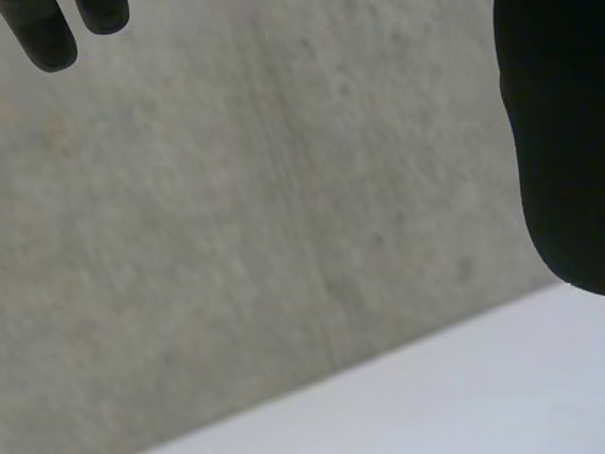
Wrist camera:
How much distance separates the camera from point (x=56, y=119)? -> 63.7 cm
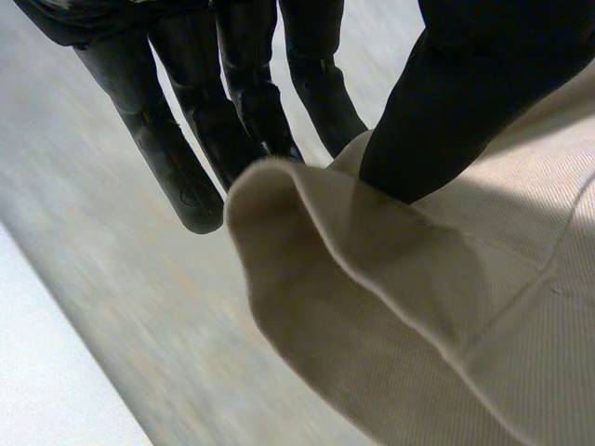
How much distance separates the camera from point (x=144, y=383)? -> 70.1 cm
